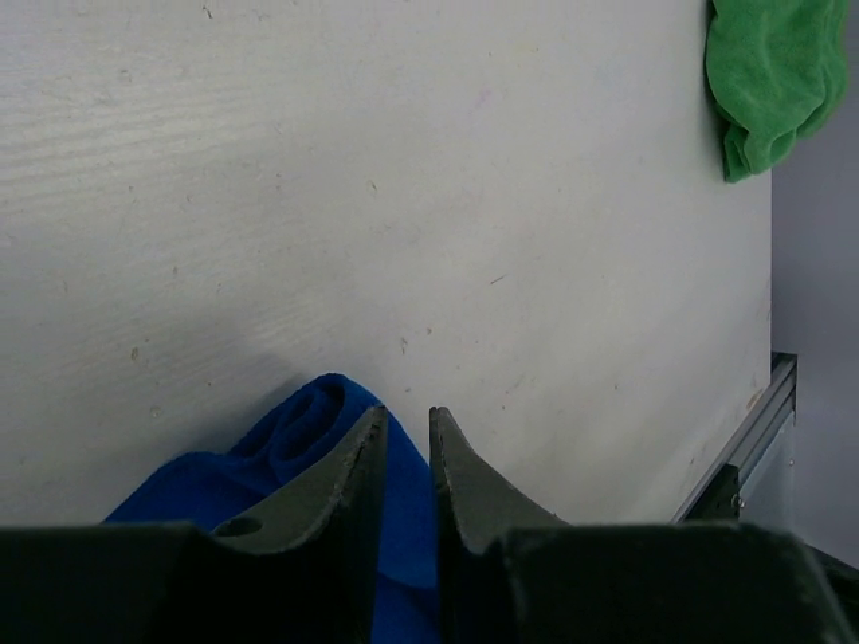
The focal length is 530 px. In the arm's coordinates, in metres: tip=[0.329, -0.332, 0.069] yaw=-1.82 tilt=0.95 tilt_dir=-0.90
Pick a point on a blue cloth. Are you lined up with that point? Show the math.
Blue cloth: at (204, 489)
Where the gripper would land if it went straight down: (340, 386)
Gap right in the picture ≈ -0.042 m
Gap up in the picture ≈ -0.028 m
Picture right, in the arm's axes = (cos(yaw), sin(yaw)) = (cos(-1.82), sin(-1.82)) = (-0.247, -0.969)
Picture up, in the arm's axes = (-sin(yaw), cos(yaw)) = (0.969, -0.247)
Move = gap right * picture right + gap up * picture up = -0.042 * (-0.247, -0.969) + (-0.028) * (0.969, -0.247) = (-0.017, 0.048) m
New position = tip + move = (0.329, -0.332) + (-0.017, 0.048) = (0.312, -0.284) m
Distance to move = sqrt((-0.017)^2 + 0.048^2) = 0.051 m
Lined up (within 0.02 m)? 0.051 >= 0.02, so no
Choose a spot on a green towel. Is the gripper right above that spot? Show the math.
Green towel: at (776, 61)
Where the gripper would land if it went straight down: (340, 386)
Gap right in the picture ≈ 0.356 m
Gap up in the picture ≈ 0.186 m
Picture right, in the arm's axes = (cos(yaw), sin(yaw)) = (cos(-1.82), sin(-1.82)) = (-0.247, -0.969)
Picture up, in the arm's axes = (-sin(yaw), cos(yaw)) = (0.969, -0.247)
Move = gap right * picture right + gap up * picture up = 0.356 * (-0.247, -0.969) + 0.186 * (0.969, -0.247) = (0.092, -0.391) m
New position = tip + move = (0.329, -0.332) + (0.092, -0.391) = (0.421, -0.723) m
Distance to move = sqrt(0.092^2 + (-0.391)^2) = 0.402 m
Lined up (within 0.02 m)? 0.402 >= 0.02, so no
